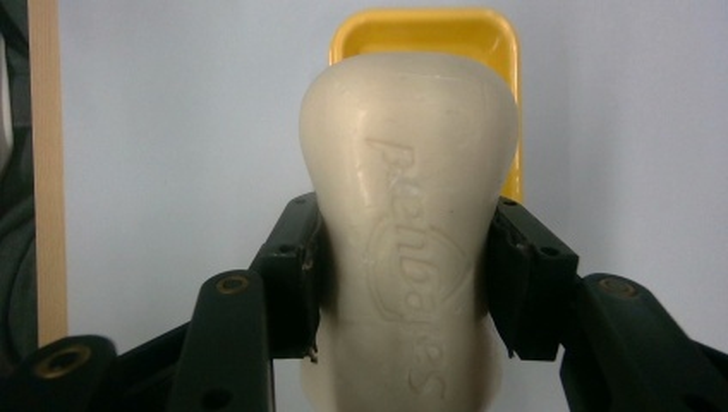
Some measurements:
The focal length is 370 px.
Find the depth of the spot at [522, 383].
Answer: Approx. 22.3 centimetres.
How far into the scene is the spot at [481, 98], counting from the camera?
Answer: Approx. 7.1 centimetres.
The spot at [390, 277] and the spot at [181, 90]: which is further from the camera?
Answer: The spot at [181, 90].
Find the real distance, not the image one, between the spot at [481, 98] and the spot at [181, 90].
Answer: Approx. 19.8 centimetres.
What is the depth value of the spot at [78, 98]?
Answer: Approx. 21.4 centimetres.
